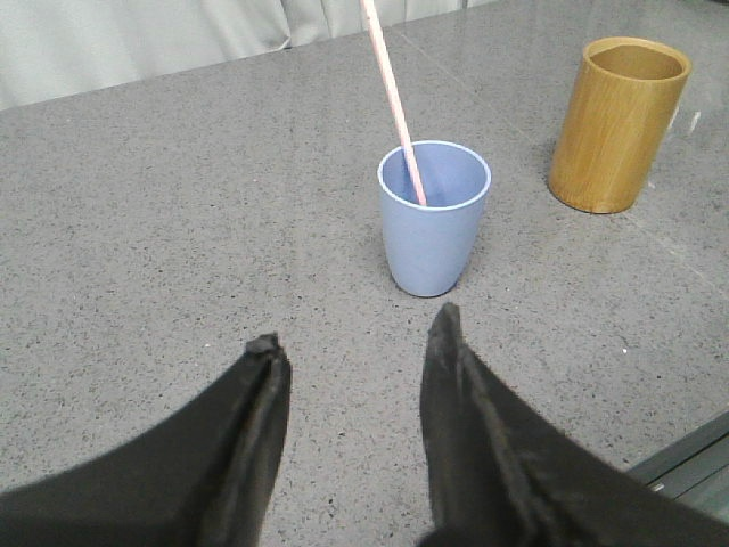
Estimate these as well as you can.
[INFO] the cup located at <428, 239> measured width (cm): 6.8
